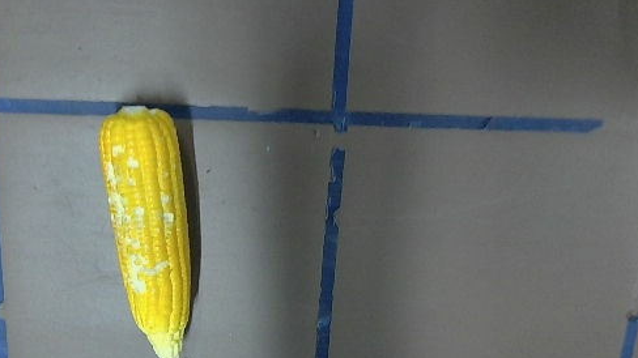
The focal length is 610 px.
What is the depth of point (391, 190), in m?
0.434
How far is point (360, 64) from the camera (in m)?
0.409
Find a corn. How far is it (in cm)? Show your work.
Location: (139, 143)
Edges: (115, 240), (188, 229)
Span in pixels = sqrt((188 - 115)^2 + (240 - 229)^2) = 74 px
Physical span: about 4.7 cm
Depth = focal length * physical span / span in pixels = 610 * 4.7 / 74 = 38.7 cm
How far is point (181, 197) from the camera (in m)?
0.397
